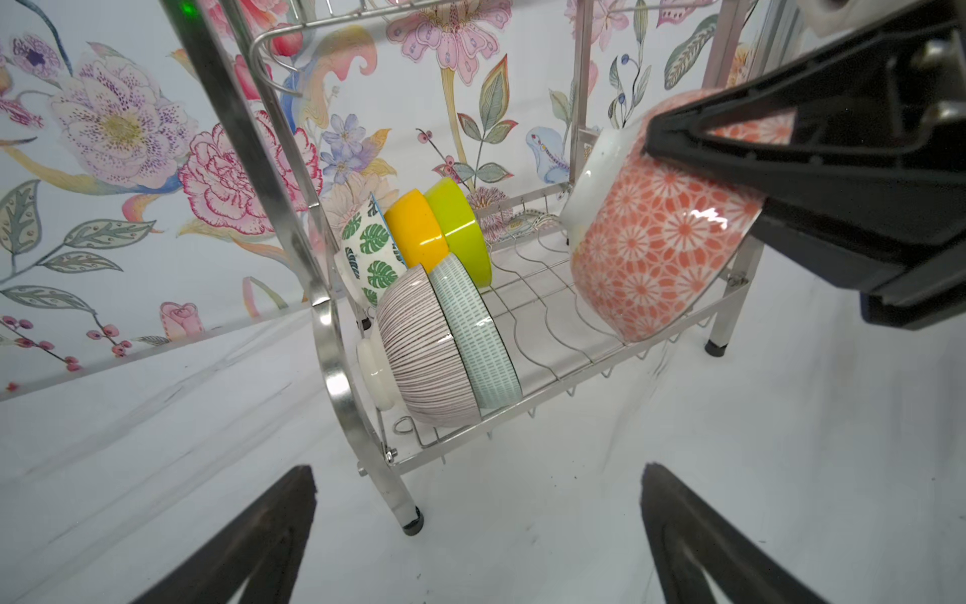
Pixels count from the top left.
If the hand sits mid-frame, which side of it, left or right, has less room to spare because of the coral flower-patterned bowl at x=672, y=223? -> Right.
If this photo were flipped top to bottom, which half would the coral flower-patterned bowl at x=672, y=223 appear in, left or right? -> Right.
